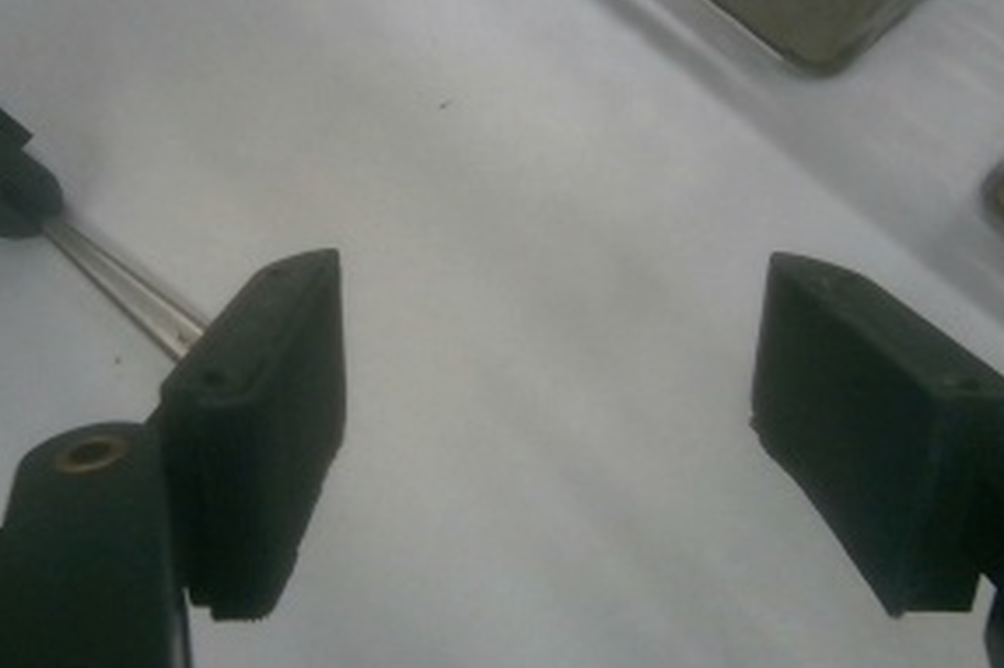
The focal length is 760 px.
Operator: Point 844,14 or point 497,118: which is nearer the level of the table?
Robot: Point 497,118
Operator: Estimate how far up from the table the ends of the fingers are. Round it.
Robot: ~8 centimeters
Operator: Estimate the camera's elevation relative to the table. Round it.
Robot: ~19 centimeters
